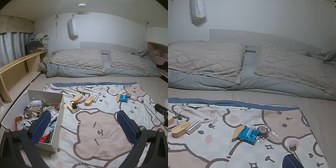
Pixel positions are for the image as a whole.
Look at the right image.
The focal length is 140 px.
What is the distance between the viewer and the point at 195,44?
3.542 feet

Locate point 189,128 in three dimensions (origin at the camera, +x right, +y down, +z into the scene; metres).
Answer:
(-0.237, 0.167, 0.466)

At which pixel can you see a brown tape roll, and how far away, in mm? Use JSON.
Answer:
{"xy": [261, 130], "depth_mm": 523}

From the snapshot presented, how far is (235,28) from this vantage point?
4.053 ft

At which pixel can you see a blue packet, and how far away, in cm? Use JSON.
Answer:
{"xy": [249, 135], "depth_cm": 47.5}

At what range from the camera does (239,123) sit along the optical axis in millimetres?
564

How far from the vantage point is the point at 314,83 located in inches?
39.58

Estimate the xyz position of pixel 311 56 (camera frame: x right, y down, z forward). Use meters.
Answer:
(0.606, -0.299, 1.287)

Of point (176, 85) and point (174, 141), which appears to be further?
point (176, 85)

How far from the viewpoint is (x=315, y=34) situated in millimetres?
1331

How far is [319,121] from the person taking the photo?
2.284ft

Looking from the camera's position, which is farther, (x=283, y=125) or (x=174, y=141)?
(x=283, y=125)

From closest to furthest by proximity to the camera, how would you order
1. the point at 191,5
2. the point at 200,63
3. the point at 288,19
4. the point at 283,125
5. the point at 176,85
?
1. the point at 283,125
2. the point at 176,85
3. the point at 200,63
4. the point at 191,5
5. the point at 288,19

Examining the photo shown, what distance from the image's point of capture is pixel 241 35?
1252 mm

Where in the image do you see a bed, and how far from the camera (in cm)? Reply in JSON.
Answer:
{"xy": [246, 69], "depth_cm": 103.2}

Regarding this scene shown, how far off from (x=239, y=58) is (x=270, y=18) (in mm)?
563

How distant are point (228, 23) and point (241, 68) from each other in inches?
20.60

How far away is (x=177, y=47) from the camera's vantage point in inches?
38.98

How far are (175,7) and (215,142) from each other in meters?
1.326

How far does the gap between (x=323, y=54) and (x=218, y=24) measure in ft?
3.639
